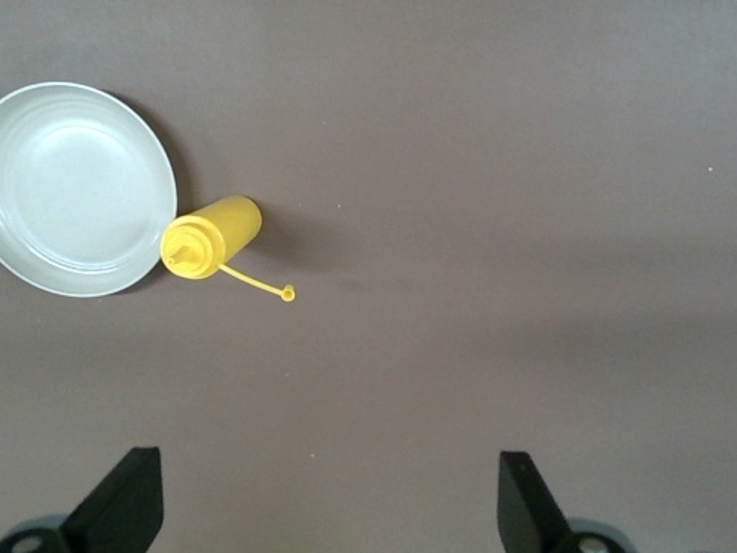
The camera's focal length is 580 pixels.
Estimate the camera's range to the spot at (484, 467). 61.9 centimetres
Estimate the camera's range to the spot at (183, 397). 60.6 centimetres
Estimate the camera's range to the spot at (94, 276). 56.3 centimetres
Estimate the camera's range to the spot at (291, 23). 50.4 centimetres
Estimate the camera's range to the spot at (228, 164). 54.0 centimetres
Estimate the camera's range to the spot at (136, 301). 58.0 centimetres
